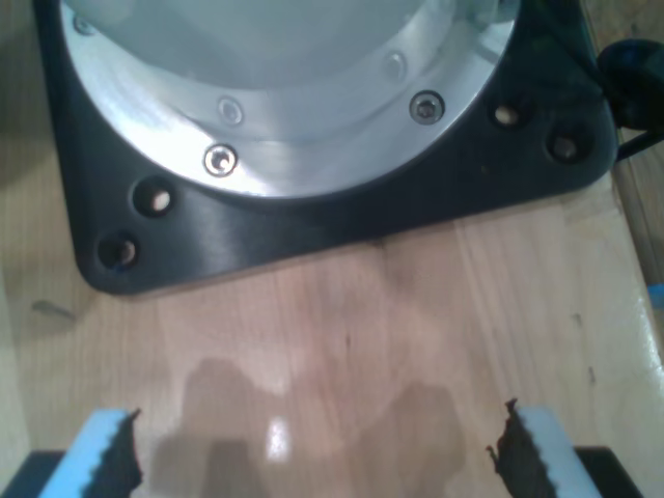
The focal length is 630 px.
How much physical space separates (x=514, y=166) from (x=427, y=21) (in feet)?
0.234

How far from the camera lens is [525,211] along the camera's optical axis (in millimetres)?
169

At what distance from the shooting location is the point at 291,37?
91mm

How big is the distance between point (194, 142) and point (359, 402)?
79mm

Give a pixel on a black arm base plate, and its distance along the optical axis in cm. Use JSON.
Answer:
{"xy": [312, 218], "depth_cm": 15.9}

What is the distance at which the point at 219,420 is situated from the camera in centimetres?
17.0

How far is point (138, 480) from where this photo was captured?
129 millimetres

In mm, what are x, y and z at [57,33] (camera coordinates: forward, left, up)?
(181, 78, 62)

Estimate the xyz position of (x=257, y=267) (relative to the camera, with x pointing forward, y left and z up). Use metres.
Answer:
(0.172, 0.021, -0.004)

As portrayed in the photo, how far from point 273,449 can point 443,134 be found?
92 millimetres

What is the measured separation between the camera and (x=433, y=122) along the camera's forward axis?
0.152 m

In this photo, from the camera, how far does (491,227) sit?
0.169m

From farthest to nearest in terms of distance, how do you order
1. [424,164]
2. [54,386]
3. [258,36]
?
[54,386], [424,164], [258,36]

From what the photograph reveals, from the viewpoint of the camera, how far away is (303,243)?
0.552 feet

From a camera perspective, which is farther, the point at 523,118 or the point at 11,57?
the point at 11,57

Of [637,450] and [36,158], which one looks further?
[36,158]

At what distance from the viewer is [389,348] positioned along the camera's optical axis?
0.167 meters

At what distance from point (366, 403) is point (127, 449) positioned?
6.5 cm
